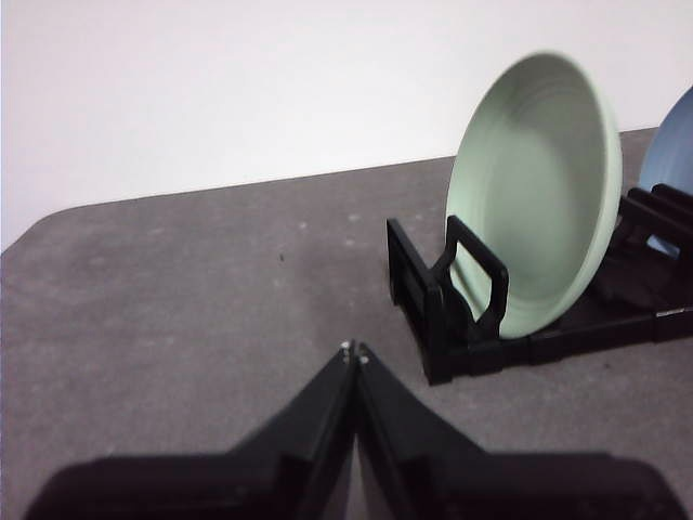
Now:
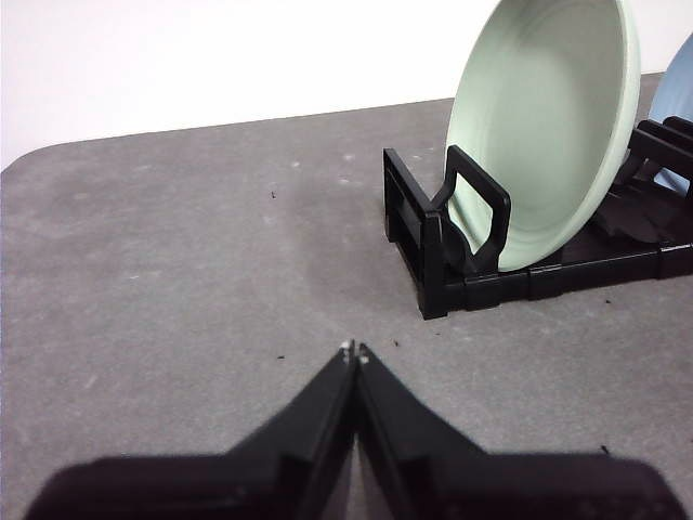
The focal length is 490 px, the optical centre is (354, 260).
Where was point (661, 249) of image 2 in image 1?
[656, 314]
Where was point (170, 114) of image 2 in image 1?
[183, 177]
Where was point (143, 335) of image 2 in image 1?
[158, 404]
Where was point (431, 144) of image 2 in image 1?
[432, 204]
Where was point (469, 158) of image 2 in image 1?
[467, 229]
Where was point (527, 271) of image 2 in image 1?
[528, 338]
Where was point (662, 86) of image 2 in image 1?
[651, 149]
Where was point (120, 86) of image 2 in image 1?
[136, 152]
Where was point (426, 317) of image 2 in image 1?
[431, 383]
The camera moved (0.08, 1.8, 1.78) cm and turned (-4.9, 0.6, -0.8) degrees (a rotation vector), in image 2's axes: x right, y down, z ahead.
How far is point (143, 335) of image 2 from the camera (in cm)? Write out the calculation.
Match in image 1: (158, 404)
Lens distortion: small
Without the rotation = (158, 404) rotated by (4.9, -0.6, 0.8) degrees = (155, 357)
Parallax in y = 357 - 335 = 22 px
Pixels from centre = 357 - 260 = 97 px
Depth = (focal length * move down - pixels from centre * move ahead) / parallax = (490 * 1.8 - 97 * 1.78) / 22 = (882 - 172.66) / 22 = 709.34 / 22 = 32.2 cm
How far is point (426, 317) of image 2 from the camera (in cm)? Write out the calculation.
Match in image 1: (431, 383)
Lens distortion: small
Without the rotation = (431, 383) rotated by (4.9, -0.6, 0.8) degrees = (423, 340)
Parallax in y = 340 - 317 = 23 px
Pixels from centre = 340 - 260 = 80 px
Depth = (focal length * move down - pixels from centre * move ahead) / parallax = (490 * 1.8 - 80 * 1.78) / 23 = (882 - 142.4) / 23 = 739.6 / 23 = 32.2 cm
